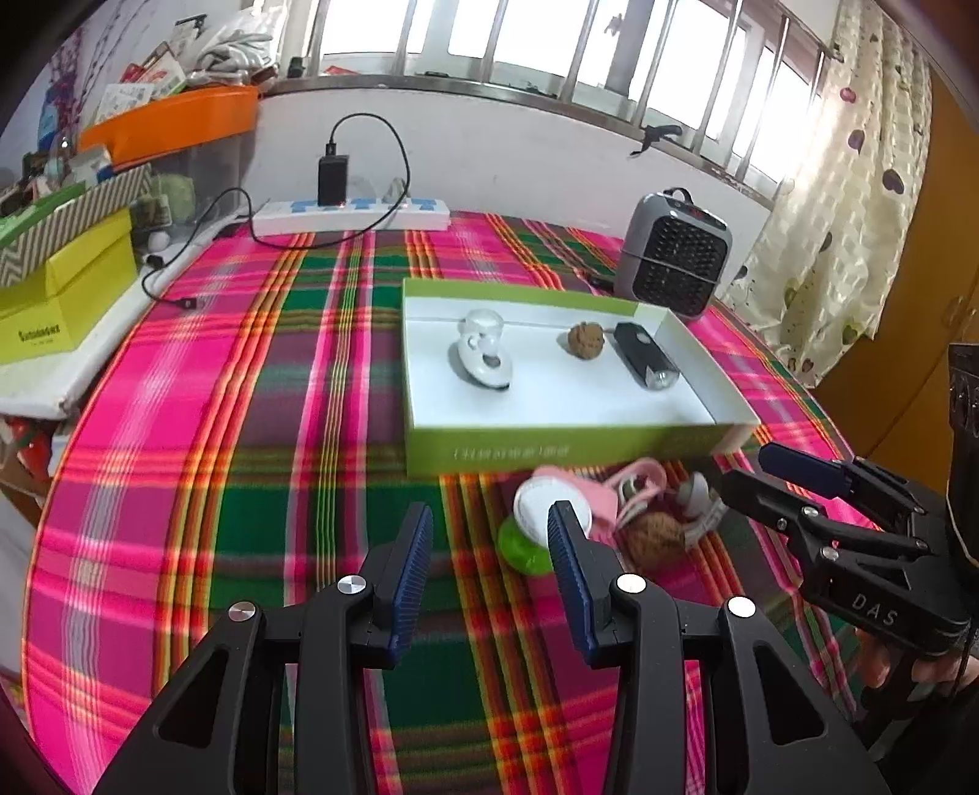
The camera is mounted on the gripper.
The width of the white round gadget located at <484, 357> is 28 millimeters.
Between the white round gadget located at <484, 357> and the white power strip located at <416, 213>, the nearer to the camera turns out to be the white round gadget.
